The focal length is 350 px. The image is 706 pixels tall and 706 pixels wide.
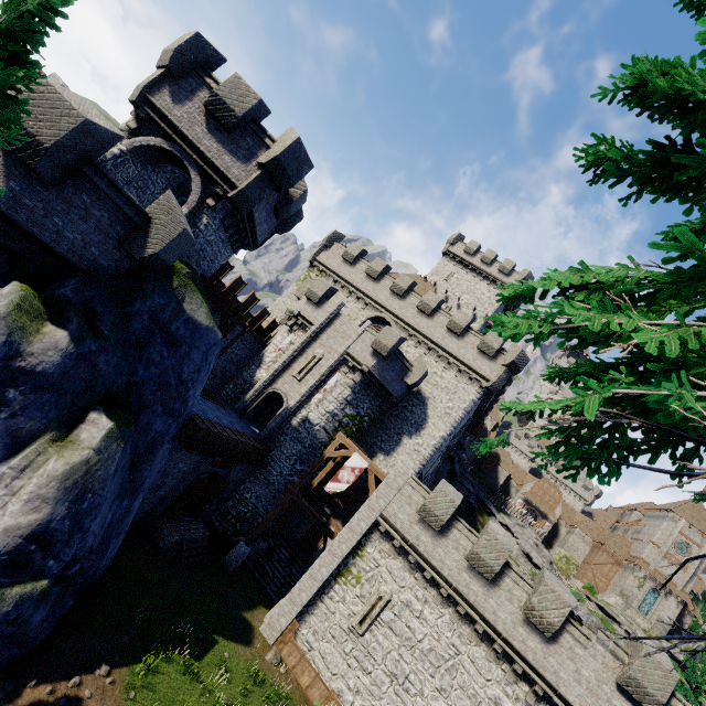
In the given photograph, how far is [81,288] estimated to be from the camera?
10406mm

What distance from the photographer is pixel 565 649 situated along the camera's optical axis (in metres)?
15.4

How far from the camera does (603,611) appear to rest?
150 ft

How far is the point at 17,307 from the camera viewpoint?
8.91 m

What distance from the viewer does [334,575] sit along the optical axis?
1850cm

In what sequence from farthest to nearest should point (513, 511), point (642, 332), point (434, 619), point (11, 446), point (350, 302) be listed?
1. point (513, 511)
2. point (350, 302)
3. point (434, 619)
4. point (11, 446)
5. point (642, 332)

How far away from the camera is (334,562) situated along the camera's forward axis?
18.3 metres

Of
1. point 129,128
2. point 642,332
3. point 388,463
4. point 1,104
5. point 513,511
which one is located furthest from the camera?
point 513,511

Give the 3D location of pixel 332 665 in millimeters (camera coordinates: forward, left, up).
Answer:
(17031, 985, -15089)

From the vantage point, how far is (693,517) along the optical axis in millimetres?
49000

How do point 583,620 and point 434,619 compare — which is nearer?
point 434,619

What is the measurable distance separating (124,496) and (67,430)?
342cm

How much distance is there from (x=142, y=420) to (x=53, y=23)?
1063 cm

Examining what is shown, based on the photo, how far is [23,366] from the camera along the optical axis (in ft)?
29.2

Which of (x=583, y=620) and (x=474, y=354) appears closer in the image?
(x=474, y=354)

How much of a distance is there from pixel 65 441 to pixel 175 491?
9.15 meters

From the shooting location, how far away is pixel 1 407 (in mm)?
8555

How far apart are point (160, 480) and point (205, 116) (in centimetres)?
1564

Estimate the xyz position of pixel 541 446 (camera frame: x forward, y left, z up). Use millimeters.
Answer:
(77562, -41326, -20481)

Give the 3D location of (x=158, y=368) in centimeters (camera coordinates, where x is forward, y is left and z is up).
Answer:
(1256, 693, -57)

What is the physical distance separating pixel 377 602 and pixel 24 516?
1546 cm

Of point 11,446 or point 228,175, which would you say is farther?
point 228,175

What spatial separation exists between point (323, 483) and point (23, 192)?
22.0m
